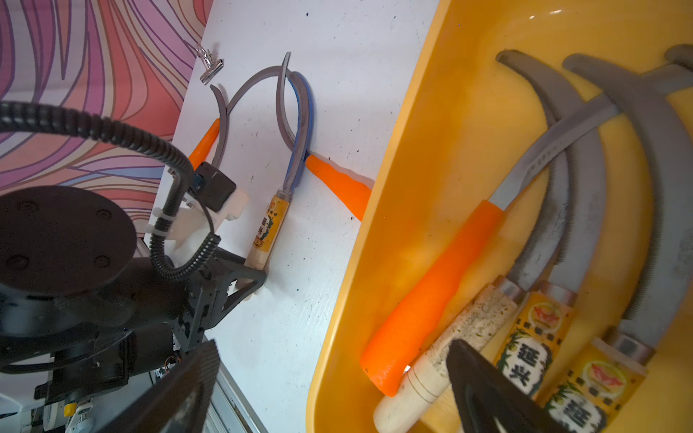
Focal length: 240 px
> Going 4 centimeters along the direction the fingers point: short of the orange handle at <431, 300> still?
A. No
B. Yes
B. Yes
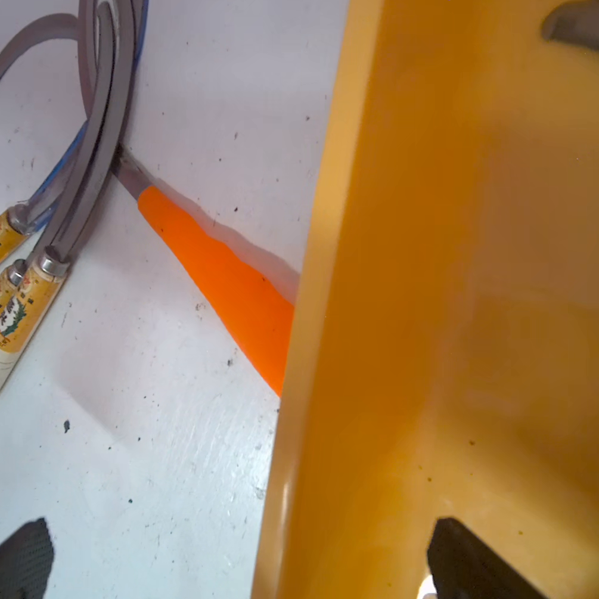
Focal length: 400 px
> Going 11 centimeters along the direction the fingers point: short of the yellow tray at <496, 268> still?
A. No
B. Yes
A. No
